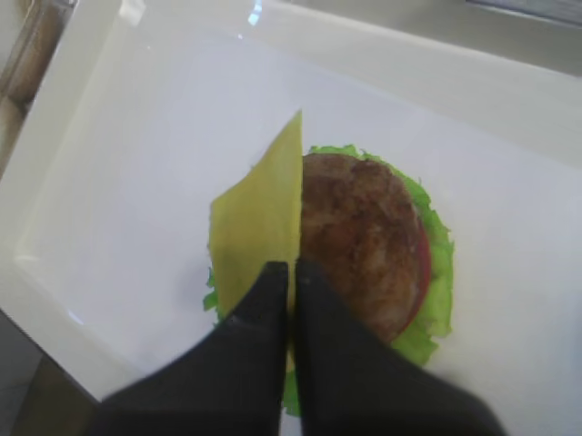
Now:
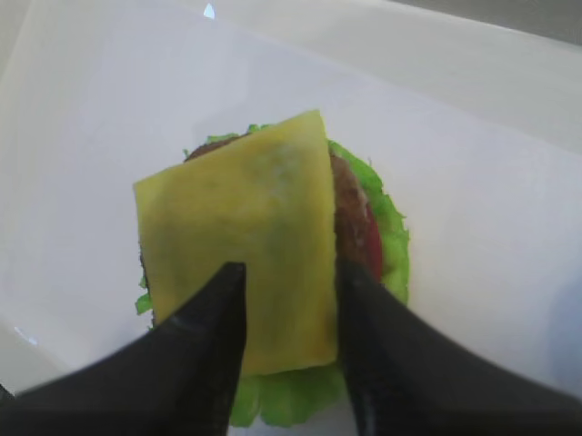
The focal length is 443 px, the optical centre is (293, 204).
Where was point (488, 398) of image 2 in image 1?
on the gripper
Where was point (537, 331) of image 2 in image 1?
[569, 336]
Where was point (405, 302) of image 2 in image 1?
[449, 306]
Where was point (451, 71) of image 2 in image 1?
[492, 103]
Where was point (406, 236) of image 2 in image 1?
[451, 247]
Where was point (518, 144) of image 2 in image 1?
[553, 170]
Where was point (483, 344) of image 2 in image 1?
[519, 347]
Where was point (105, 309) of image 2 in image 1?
[168, 307]
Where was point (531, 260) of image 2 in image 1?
[564, 272]
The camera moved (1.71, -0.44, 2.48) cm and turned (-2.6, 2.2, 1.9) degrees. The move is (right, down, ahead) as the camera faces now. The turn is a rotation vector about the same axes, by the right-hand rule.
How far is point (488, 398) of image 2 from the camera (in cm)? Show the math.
In image 1: it moves with the camera, so can't triangulate
Depth ≈ 5.6 cm
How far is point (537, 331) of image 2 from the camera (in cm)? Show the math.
In image 1: (569, 336)
Lens distortion: small
With the camera's turn undone = (569, 336) rotated by (2.6, -2.2, -1.9) degrees = (547, 303)
Shift in y = 303 - 331 = -28 px
Pixels from centre = 303 - 204 = 99 px
Depth = (focal length · move down - pixels from centre · move ahead) / shift = (443 · (-0.44) - 99 · 2.48) / (-28) = (-194.92 - 245.52) / (-28) = -440.44 / (-28) = 15.7 cm
